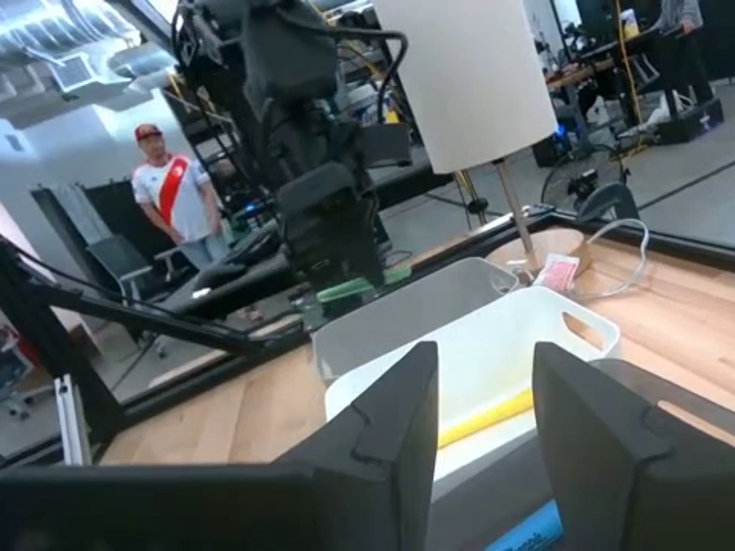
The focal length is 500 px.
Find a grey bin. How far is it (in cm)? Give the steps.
Position in the image: (438, 299)
Edge pixels: (316, 359), (499, 269)
Size in pixels = sqrt((499 - 316)^2 + (359 - 269)^2) = 204 px
Physical size: about 20.4 cm
Depth = focal length * physical size / size in pixels = 500 * 20.4 / 204 = 50.0 cm
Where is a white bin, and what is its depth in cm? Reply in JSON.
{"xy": [486, 343], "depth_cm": 38.6}
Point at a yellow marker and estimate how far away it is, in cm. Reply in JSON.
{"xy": [516, 404], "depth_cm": 34.4}
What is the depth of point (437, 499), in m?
0.279
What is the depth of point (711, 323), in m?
0.417
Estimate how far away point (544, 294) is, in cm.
38.7
